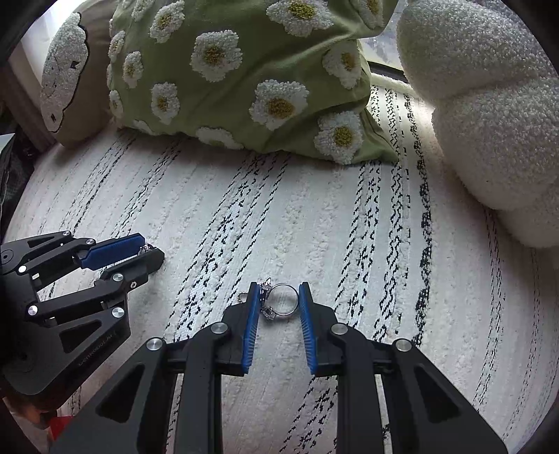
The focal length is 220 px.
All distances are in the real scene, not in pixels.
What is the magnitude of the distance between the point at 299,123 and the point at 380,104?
0.161 meters

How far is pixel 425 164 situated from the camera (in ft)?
0.576

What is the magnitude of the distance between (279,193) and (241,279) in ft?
0.241

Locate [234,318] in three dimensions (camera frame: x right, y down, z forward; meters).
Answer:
(-0.020, 0.039, 0.091)

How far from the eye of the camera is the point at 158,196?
18.1cm

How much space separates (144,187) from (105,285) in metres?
0.132

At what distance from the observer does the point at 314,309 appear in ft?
0.314

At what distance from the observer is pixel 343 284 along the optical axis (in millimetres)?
134

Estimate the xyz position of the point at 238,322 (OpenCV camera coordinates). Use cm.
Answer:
(-1.7, 4.0, 8.8)

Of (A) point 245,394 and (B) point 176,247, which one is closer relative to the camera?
(A) point 245,394

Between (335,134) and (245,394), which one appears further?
(335,134)

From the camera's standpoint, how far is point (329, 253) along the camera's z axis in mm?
145

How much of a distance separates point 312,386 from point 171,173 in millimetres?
219

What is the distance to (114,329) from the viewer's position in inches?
2.89

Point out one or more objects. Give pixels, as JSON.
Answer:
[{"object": "shiny silver ring", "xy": [285, 299]}, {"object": "bead chain", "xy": [242, 298]}]

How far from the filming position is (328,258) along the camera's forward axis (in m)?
0.143

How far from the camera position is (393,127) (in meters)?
0.203

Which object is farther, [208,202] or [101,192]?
[101,192]
